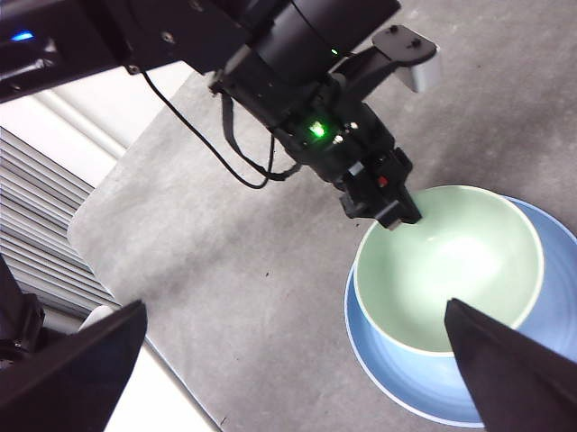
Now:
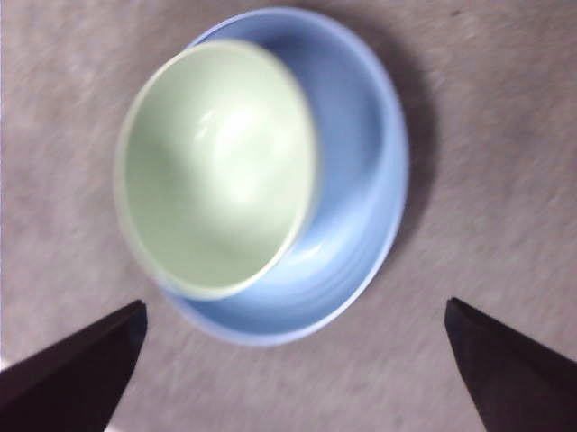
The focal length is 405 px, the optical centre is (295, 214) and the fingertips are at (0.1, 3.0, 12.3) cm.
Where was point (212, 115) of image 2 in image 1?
[445, 230]
